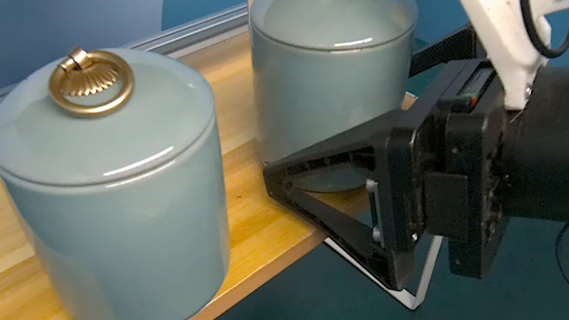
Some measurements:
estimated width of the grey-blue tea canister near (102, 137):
2.6 inches
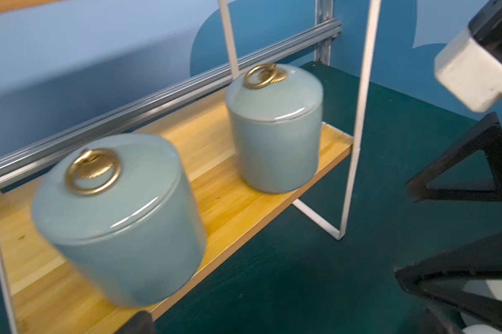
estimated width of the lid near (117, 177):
1.8 inches
